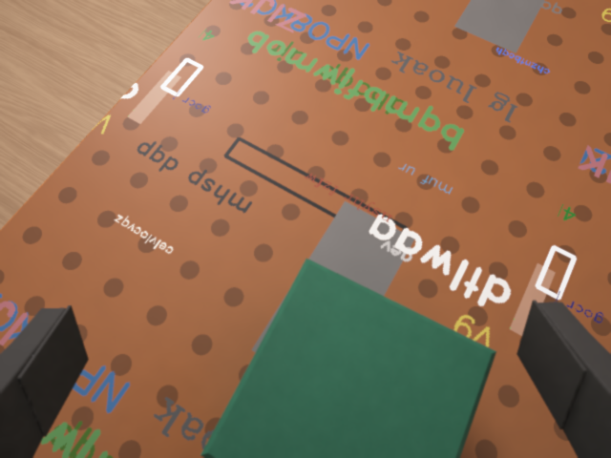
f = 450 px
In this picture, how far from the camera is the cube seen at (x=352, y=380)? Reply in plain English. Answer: The z-distance from the camera to the cube seen at (x=352, y=380) is 9.7 cm.
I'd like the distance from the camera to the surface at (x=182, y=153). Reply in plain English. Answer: The range from the camera to the surface at (x=182, y=153) is 17.2 cm.
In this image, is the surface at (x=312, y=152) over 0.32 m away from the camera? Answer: no
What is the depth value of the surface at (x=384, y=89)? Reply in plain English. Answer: Relative to the camera, the surface at (x=384, y=89) sits at a depth of 18.4 cm.
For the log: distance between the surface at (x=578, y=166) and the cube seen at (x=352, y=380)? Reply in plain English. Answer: The segment joining the surface at (x=578, y=166) and the cube seen at (x=352, y=380) has a length of 13.2 cm.
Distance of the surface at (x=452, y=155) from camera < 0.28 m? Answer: yes
